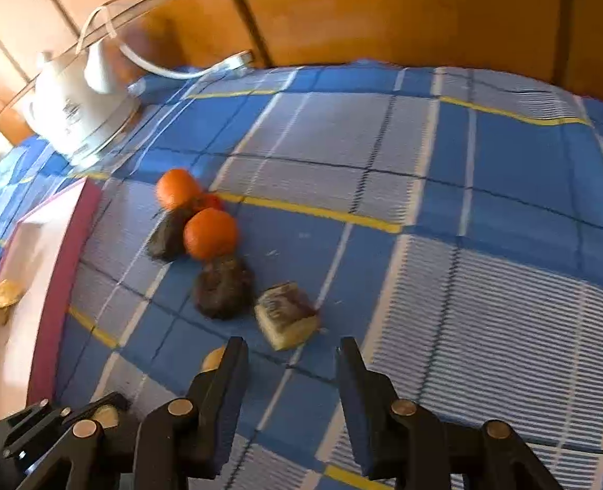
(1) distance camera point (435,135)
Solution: 24.4 centimeters
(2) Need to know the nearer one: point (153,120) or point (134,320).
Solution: point (134,320)
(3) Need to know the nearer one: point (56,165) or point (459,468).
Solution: point (459,468)
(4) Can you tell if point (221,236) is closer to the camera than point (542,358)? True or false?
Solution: false
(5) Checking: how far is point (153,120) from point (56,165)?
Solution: 24.3 centimeters
